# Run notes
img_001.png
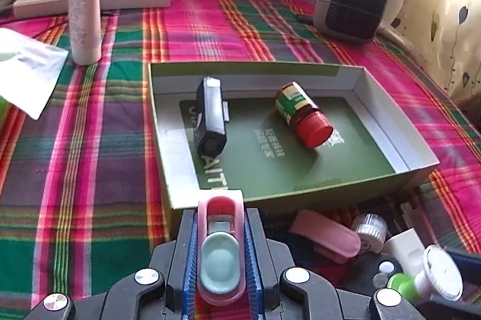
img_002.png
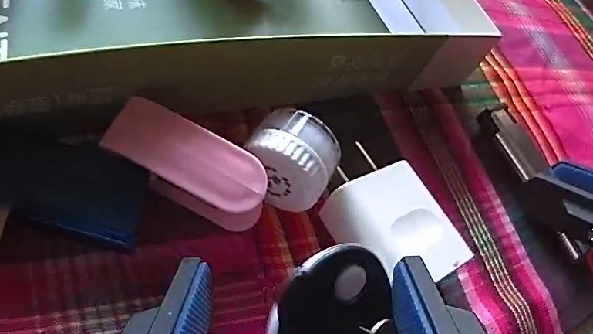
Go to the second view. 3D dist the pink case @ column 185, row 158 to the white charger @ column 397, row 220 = 6.3 cm.
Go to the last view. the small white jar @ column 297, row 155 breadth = 2.3 cm.
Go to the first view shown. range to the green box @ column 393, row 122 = 27.4 cm.
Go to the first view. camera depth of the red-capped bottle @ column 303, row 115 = 24.7 cm.
